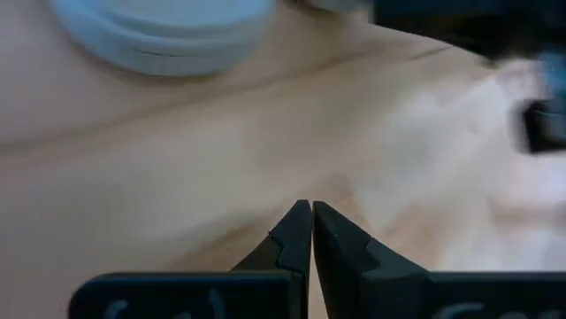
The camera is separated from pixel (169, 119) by 115 mm.
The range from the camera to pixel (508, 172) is 291 mm.
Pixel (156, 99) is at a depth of 113 mm.
